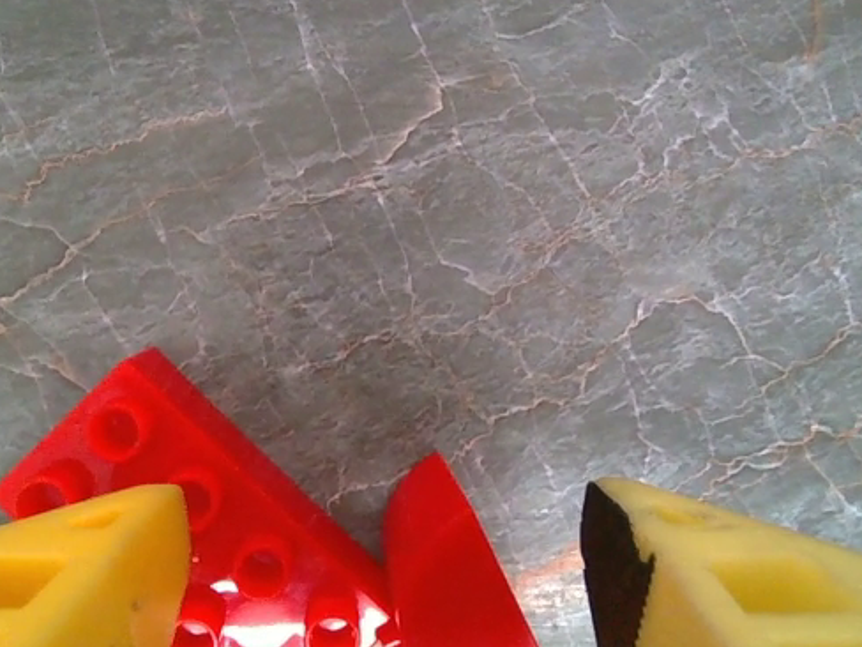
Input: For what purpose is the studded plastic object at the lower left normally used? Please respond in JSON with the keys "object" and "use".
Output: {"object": "toy building brick", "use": "connecting with other bricks to build structures during play"}
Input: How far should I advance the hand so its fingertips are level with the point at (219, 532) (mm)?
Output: 12 millimeters
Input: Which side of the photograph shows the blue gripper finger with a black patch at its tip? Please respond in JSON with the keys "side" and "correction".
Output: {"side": "right", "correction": "The gripper finger with the black patch is yellow, not blue."}
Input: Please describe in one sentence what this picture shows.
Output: Two yellow gripper fingers reach in from the lower corners near glossy red plastic toy pieces, one of them studded, on a grey stone-like surface with pale and rust-coloured veins.
